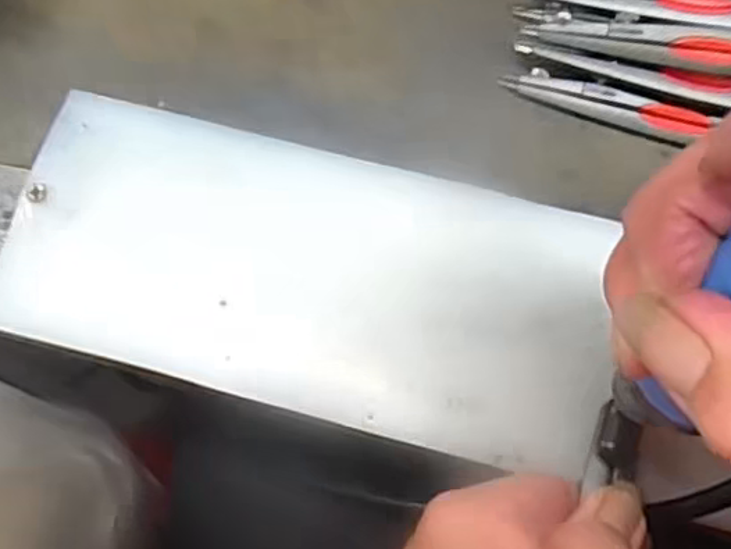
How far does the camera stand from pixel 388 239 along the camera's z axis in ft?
0.925

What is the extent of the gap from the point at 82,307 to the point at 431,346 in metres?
0.122

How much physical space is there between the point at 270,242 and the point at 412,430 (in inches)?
3.21

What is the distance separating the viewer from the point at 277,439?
0.402 metres

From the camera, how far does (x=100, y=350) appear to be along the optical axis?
0.271 meters

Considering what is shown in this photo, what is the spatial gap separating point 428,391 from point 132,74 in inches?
6.38

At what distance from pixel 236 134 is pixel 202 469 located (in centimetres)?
18.6

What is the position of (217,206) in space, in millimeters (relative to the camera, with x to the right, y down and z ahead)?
(-54, -24, 282)

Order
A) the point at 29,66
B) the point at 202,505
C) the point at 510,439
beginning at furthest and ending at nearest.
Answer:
the point at 202,505
the point at 29,66
the point at 510,439

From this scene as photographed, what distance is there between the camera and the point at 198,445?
0.397 metres

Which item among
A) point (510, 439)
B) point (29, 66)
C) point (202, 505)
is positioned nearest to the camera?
point (510, 439)

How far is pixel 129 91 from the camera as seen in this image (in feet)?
0.970

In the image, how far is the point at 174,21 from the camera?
0.305 m

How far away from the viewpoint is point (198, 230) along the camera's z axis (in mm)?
280

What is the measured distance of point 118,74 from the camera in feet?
0.974

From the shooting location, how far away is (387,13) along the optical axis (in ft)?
1.030

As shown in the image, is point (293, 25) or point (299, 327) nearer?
point (299, 327)

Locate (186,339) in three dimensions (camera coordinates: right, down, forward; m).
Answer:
(-0.062, 0.023, 0.271)

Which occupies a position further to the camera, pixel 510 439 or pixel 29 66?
pixel 29 66

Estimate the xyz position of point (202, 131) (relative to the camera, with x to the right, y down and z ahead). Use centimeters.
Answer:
(-6.1, -5.3, 29.2)

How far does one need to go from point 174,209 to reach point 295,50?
0.079m

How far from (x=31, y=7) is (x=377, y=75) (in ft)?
0.453
